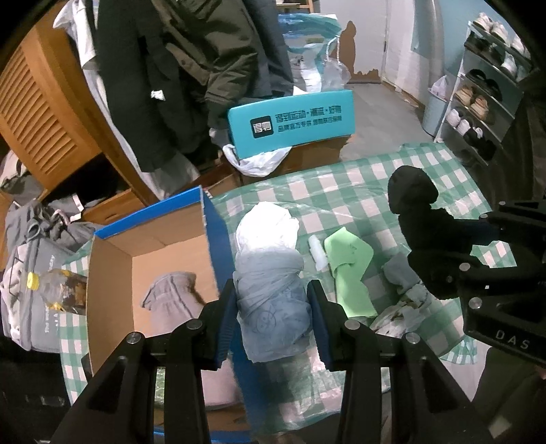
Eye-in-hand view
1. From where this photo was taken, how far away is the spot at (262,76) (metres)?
approx. 0.414m
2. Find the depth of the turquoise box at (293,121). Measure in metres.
approx. 0.471m
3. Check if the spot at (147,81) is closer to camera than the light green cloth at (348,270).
no
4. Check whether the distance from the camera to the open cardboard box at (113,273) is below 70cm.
yes
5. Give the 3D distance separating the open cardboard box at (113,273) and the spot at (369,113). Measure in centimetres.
approx. 148.4cm
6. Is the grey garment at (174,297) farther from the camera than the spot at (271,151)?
no
